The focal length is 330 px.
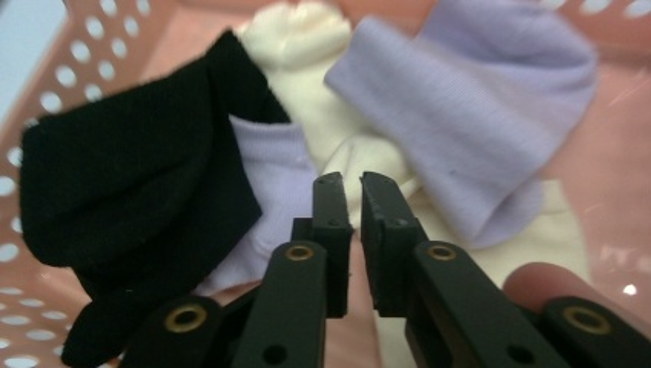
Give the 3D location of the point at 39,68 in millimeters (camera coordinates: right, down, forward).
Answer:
(-134, -54, 156)

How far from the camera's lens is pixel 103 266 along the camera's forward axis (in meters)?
0.125

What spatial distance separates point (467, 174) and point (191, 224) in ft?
0.343

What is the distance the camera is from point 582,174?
135mm

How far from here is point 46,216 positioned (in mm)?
124

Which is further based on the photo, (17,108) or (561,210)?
(17,108)

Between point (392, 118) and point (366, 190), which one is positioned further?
point (392, 118)

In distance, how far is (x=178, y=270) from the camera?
12.7 cm

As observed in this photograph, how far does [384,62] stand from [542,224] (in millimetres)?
87

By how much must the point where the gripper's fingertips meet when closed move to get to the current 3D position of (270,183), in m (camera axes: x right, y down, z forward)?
(-0.032, -0.007, 0.029)

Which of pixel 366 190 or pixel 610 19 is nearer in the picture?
pixel 366 190

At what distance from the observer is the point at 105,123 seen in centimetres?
13.2

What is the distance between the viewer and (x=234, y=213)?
134 mm

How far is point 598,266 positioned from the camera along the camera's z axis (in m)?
0.124

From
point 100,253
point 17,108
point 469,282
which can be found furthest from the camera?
point 17,108

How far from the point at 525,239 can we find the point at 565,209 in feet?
0.064

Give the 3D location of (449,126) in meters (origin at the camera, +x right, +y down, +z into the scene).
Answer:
(0.043, -0.020, 0.115)

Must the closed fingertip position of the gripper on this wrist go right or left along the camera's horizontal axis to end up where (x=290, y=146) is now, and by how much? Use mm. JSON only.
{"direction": "left", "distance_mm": 23}

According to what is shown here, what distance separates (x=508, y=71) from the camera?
14.7cm

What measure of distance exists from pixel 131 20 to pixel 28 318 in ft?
0.514

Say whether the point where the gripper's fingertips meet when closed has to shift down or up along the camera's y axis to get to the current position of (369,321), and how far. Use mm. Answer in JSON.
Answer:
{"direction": "down", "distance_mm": 49}

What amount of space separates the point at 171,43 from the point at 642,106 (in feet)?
0.790

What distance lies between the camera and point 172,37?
0.673ft

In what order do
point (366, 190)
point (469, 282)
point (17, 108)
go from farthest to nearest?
point (17, 108) > point (366, 190) > point (469, 282)

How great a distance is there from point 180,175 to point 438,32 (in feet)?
0.432

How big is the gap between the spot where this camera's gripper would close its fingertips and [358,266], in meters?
0.035

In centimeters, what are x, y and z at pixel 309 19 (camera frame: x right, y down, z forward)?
(-0.8, -8.3, 16.8)
